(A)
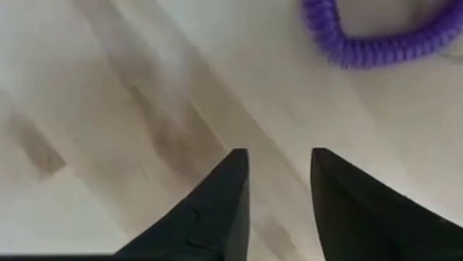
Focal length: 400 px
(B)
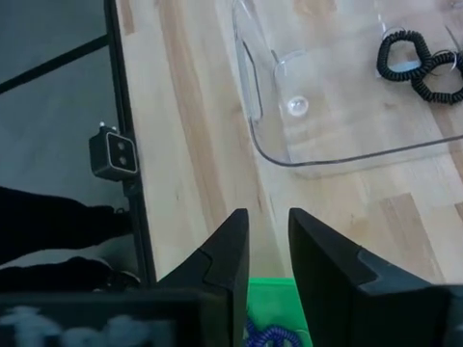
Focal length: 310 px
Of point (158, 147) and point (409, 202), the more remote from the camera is point (158, 147).
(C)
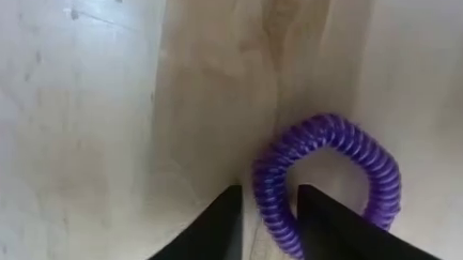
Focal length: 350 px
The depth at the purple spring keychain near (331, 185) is 106 mm.
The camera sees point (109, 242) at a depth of 104 mm.
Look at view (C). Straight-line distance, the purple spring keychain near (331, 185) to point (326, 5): 52 mm.
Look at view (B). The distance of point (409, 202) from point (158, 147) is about 276 mm.
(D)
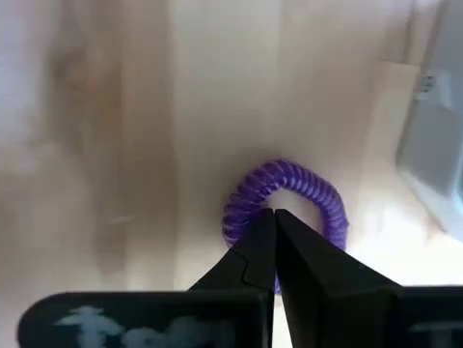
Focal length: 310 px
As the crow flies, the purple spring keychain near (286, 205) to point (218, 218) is 26 mm.
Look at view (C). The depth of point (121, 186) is 100 mm.
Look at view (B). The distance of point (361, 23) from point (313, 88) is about 87 mm.
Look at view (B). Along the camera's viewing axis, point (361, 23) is 331 mm out.
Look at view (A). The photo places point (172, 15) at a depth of 120 mm.
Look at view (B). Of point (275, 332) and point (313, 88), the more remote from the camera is point (313, 88).
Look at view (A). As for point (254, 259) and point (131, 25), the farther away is point (254, 259).
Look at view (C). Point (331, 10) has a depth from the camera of 95 mm.
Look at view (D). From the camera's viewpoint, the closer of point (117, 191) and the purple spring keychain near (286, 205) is point (117, 191).
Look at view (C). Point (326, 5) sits 94 mm from the camera.
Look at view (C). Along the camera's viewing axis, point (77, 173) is 97 mm out.
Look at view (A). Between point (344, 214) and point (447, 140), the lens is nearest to point (344, 214).
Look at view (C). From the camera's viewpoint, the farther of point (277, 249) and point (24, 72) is point (277, 249).
